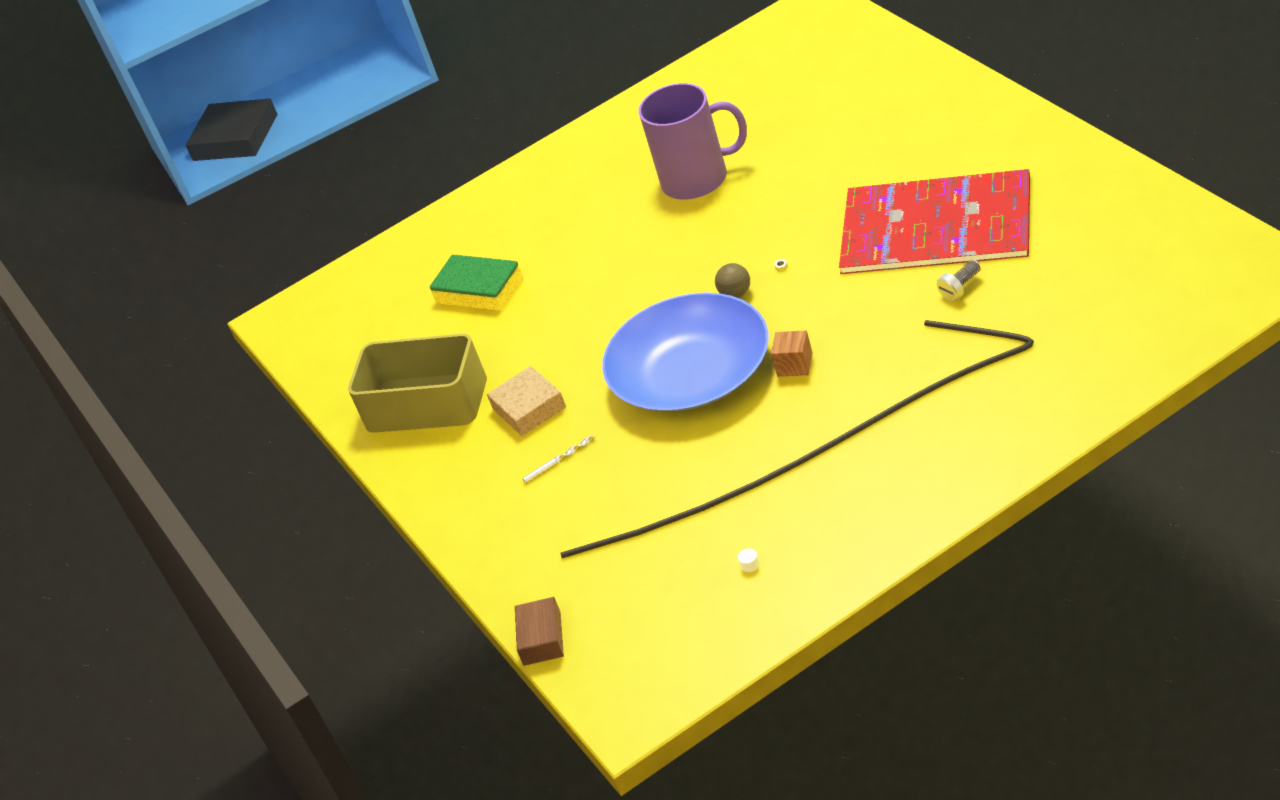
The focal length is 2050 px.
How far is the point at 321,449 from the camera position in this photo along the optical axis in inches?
130.13

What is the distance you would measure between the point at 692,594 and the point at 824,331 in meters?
0.38

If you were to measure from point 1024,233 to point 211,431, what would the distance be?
165.6 cm

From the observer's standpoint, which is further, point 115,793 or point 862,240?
point 115,793

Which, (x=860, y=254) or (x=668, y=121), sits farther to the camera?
(x=668, y=121)

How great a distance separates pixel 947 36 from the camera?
3.71 metres

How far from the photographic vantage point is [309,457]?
129.85 inches

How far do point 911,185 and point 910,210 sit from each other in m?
0.04

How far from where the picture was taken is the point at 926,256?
222.9cm

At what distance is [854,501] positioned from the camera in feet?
6.58

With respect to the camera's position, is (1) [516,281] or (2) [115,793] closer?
(1) [516,281]

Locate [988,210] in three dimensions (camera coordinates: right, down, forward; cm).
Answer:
(38.4, -20.9, 225.9)

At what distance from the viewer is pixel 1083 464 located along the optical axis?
6.513 feet

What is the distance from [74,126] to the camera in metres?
4.24

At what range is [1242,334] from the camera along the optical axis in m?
2.04

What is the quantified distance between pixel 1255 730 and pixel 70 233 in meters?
2.46

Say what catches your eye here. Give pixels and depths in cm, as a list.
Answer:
- box (526, 400): 219.7 cm
- bin (418, 383): 229.7 cm

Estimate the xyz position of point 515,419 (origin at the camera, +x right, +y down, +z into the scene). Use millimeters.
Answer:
(-132, 21, 2180)
